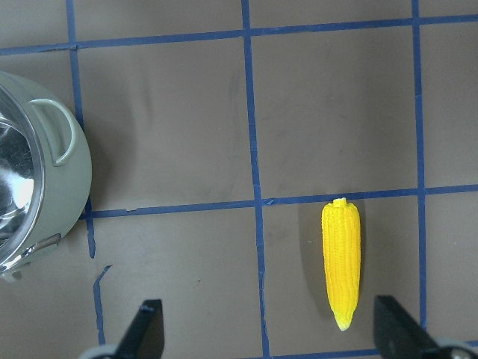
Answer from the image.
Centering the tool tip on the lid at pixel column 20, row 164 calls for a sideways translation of 30.3 centimetres left.
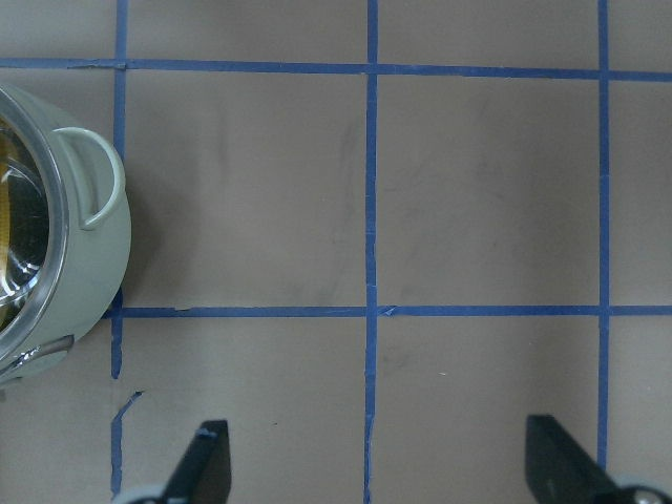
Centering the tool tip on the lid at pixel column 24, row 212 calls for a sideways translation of 28.5 centimetres left.
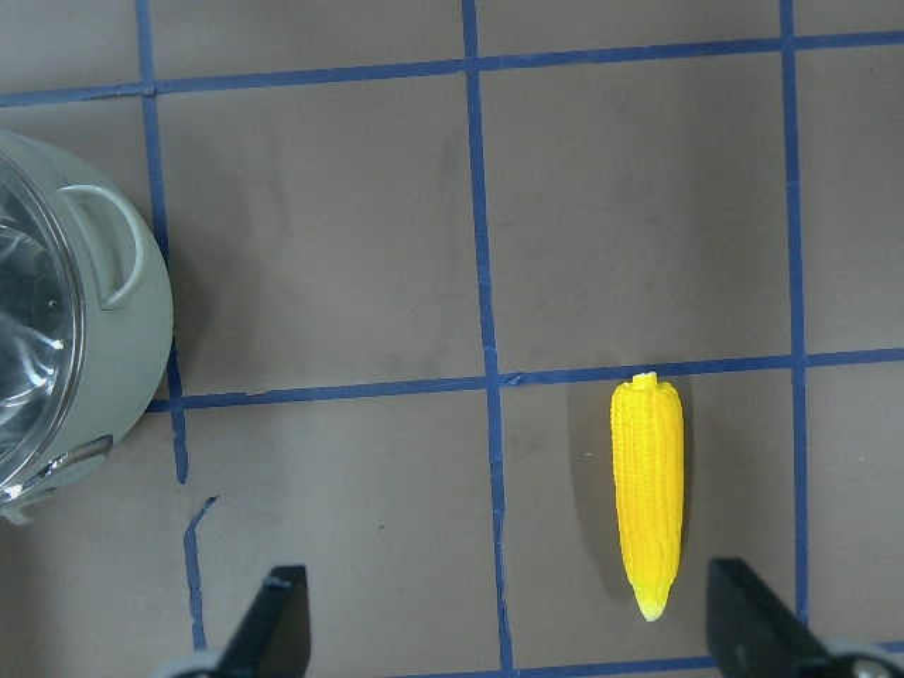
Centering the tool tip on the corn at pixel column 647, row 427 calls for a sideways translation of 12.1 centimetres right.
